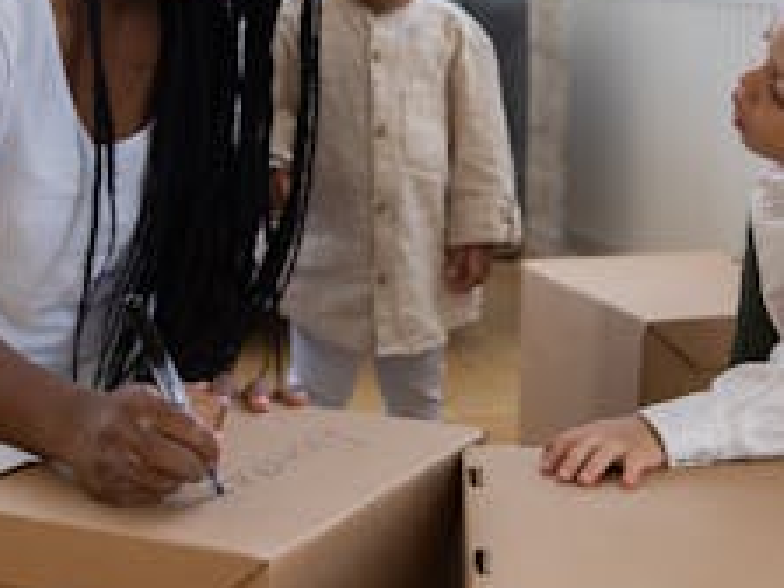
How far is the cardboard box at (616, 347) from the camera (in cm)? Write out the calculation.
Opposite edges: (519, 343), (731, 343)
Real size ≈ 23.0 cm
Apparent size = 731 - 519 = 212 px
Focal length ≈ 1830 px
Distance = focal length * real size / apparent size = 1830 * 23.0 / 212 = 198.5 cm
